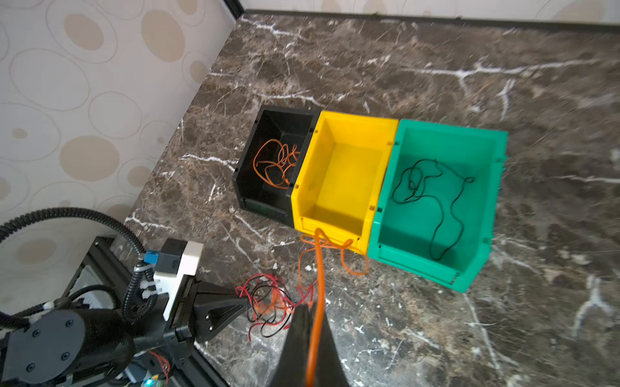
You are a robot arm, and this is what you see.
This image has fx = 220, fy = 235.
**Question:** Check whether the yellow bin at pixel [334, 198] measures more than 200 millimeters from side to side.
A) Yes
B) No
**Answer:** B

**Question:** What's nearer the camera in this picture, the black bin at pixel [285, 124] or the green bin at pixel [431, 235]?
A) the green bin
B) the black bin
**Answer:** A

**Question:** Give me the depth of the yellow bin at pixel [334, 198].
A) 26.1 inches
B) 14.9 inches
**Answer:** B

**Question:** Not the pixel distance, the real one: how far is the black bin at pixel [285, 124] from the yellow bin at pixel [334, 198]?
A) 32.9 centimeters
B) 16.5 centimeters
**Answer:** B

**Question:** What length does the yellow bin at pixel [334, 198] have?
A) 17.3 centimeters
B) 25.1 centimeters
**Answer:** A

